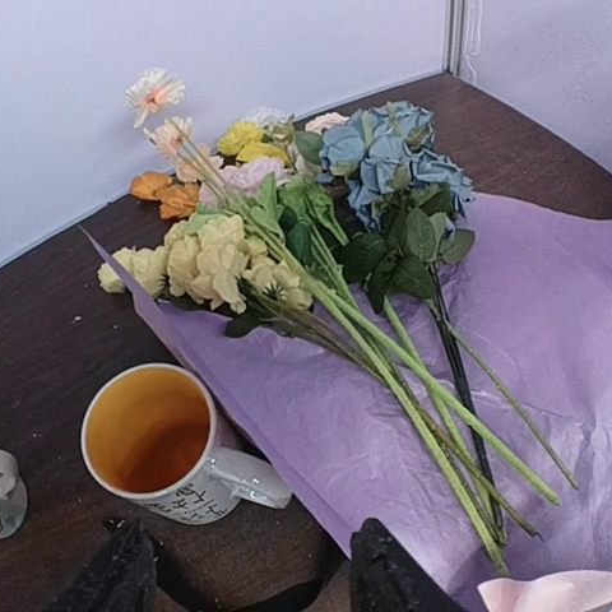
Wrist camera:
If the image were rotated 180 degrees, which side of the yellow-lined mug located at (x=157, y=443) would the bouquet be on, left or right? -> left
If y grows downward from the top of the photo, does the bouquet have a smaller y than the yellow-lined mug? -> yes
Turning the camera which way, right or left, would fail to move the yellow-lined mug toward the centre of the frame? -> right
To nudge the bouquet with the gripper, which way should the gripper head, left or right, from the camera's view? -> right
